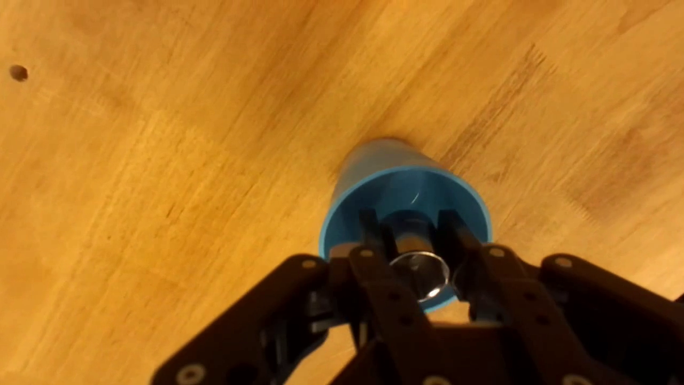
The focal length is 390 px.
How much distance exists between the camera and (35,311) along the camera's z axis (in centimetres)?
28.8

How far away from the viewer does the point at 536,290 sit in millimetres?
100

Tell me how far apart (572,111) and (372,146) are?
0.12 meters

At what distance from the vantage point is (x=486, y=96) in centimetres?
23.3

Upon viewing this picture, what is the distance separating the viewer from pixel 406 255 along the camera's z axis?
148 millimetres

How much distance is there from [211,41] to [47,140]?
0.12 meters

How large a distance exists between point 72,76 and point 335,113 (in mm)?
151

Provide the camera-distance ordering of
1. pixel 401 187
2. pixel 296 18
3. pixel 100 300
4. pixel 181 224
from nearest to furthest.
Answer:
pixel 296 18 → pixel 401 187 → pixel 181 224 → pixel 100 300

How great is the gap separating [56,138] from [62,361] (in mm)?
186

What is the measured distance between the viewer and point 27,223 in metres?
0.26

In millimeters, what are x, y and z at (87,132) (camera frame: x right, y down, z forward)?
(-154, -37, 237)

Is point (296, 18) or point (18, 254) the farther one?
point (18, 254)

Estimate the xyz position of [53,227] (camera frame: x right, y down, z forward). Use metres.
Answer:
(-0.193, 0.022, 0.262)

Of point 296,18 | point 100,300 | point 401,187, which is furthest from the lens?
point 100,300

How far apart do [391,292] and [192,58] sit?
0.19 m

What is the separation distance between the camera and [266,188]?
25.3 cm

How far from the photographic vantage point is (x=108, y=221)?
260 millimetres

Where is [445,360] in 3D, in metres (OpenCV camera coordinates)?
(0.019, 0.031, 0.074)

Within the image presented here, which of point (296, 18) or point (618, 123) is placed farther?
point (618, 123)

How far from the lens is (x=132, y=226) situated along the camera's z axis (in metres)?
0.26

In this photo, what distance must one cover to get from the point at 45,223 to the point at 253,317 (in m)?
0.24

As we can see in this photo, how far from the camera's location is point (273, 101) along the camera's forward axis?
232 millimetres

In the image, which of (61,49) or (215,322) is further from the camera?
(61,49)
